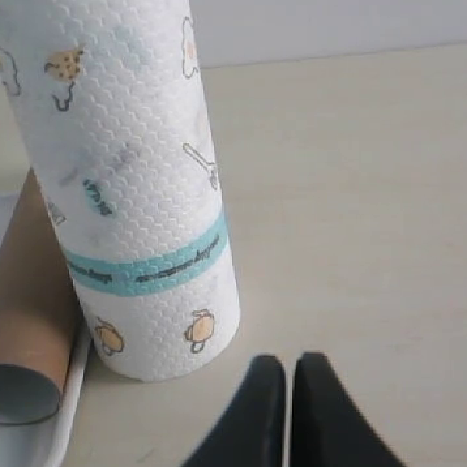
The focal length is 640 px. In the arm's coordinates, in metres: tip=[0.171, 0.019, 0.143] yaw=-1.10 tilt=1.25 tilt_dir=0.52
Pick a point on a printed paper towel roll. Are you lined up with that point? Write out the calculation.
Printed paper towel roll: pixel (115, 153)
Spot straight below the gripper: below the picture
Gap right in the picture ≈ -0.075 m
Gap up in the picture ≈ 0.148 m
Picture right, in the arm's axes = (cos(yaw), sin(yaw)) = (cos(-1.10), sin(-1.10)) = (0.454, -0.891)
Picture up, in the arm's axes = (-sin(yaw), cos(yaw)) = (0.891, 0.454)
Move = gap right × picture right + gap up × picture up = -0.075 × (0.454, -0.891) + 0.148 × (0.891, 0.454) = (0.098, 0.134) m
Goal = tip + move = (0.171, 0.019) + (0.098, 0.134) = (0.269, 0.153) m
Length of the move = √(0.098² + 0.134²) = 0.166 m
Lined up (within 0.02 m)? 0.166 ≥ 0.02, so no
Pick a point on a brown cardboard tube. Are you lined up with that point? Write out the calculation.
Brown cardboard tube: pixel (20, 321)
Spot straight below the gripper: below the picture
Gap right in the picture ≈ -0.148 m
Gap up in the picture ≈ 0.147 m
Picture right, in the arm's axes = (cos(yaw), sin(yaw)) = (cos(-1.10), sin(-1.10)) = (0.454, -0.891)
Picture up, in the arm's axes = (-sin(yaw), cos(yaw)) = (0.891, 0.454)
Move = gap right × picture right + gap up × picture up = -0.148 × (0.454, -0.891) + 0.147 × (0.891, 0.454) = (0.064, 0.199) m
Goal = tip + move = (0.171, 0.019) + (0.064, 0.199) = (0.235, 0.218) m
Length of the move = √(0.064² + 0.199²) = 0.209 m
Lined up (within 0.02 m)? 0.209 ≥ 0.02, so no
